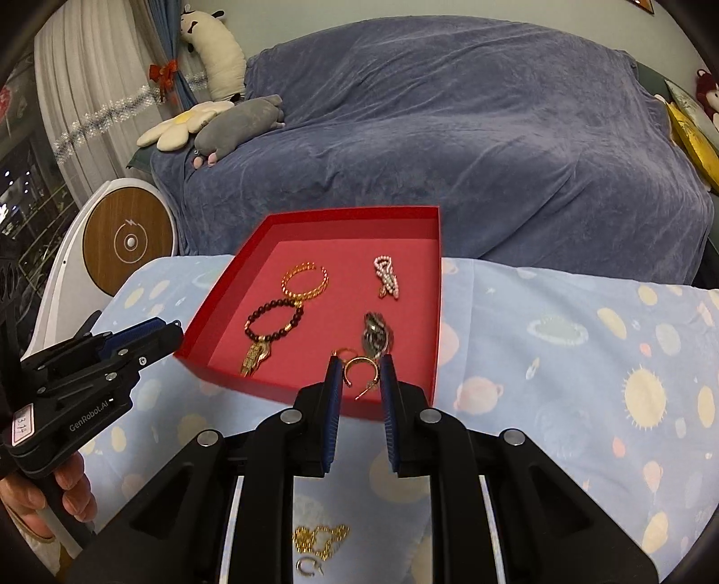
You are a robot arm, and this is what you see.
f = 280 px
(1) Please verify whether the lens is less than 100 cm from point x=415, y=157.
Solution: Yes.
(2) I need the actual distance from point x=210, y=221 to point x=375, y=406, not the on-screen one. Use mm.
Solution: 1068 mm.
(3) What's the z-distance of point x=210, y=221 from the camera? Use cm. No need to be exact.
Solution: 97 cm.
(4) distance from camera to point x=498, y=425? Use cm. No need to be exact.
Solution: 18 cm.
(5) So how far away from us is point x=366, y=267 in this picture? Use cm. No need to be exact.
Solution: 33 cm.
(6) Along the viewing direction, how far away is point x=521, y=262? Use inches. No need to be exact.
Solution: 26 in.
